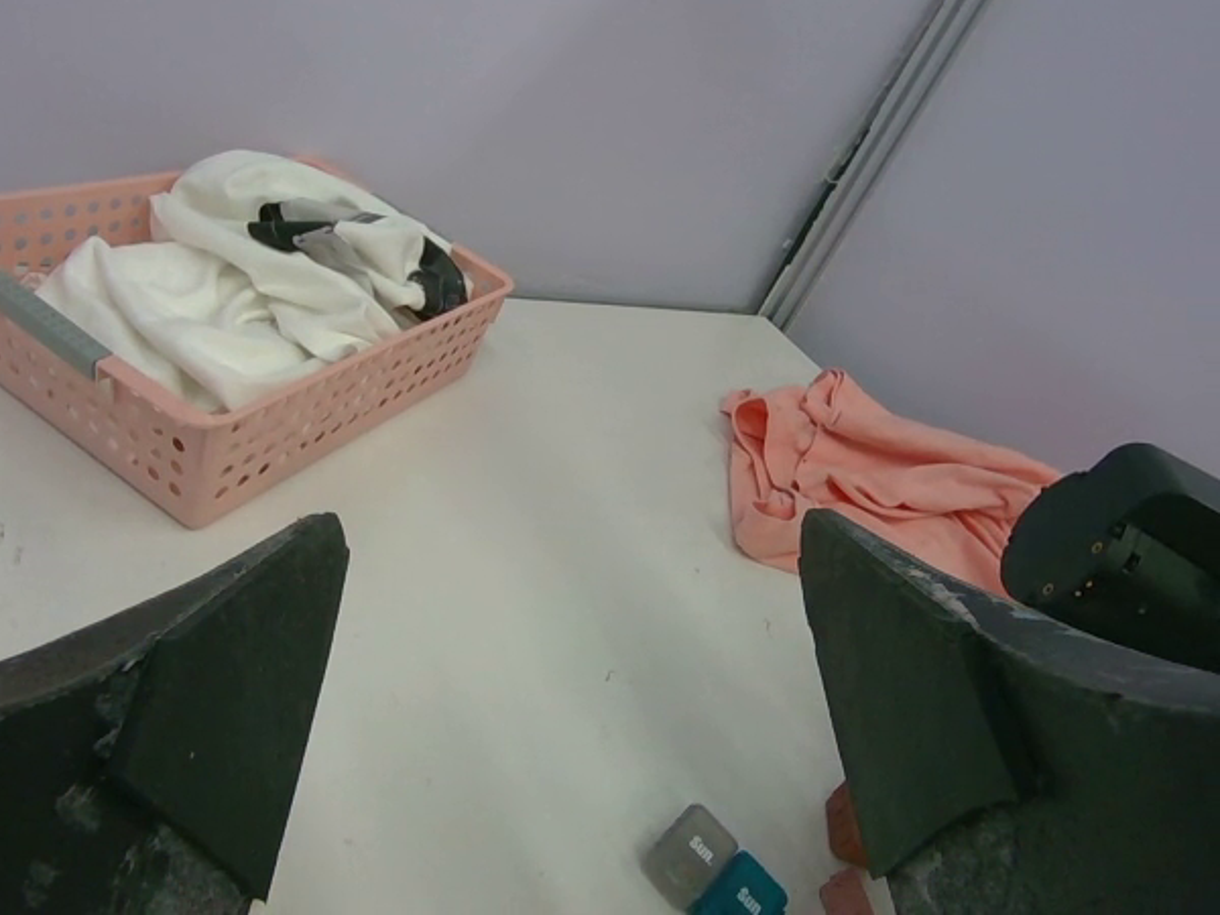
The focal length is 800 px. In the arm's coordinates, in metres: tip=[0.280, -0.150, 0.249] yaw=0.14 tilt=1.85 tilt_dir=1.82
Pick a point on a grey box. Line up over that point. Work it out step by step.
Grey box: pixel (694, 852)
Where the gripper would land: below the picture
Offset right in the picture ≈ 0.140 m
Offset up in the picture ≈ 0.074 m
Picture right, in the arm's axes = (cos(yaw), sin(yaw)) = (cos(0.14), sin(0.14)) = (0.990, 0.140)
Picture up, in the arm's axes = (-sin(yaw), cos(yaw)) = (-0.140, 0.990)
Move = offset right * picture right + offset up * picture up = 0.140 * (0.990, 0.140) + 0.074 * (-0.140, 0.990) = (0.128, 0.093) m
New position = tip + move = (0.280, -0.150) + (0.128, 0.093) = (0.408, -0.057) m
Length of the move = sqrt(0.128^2 + 0.093^2) = 0.158 m
Lined up before moving (within 0.02 m)? 0.158 >= 0.02, so no
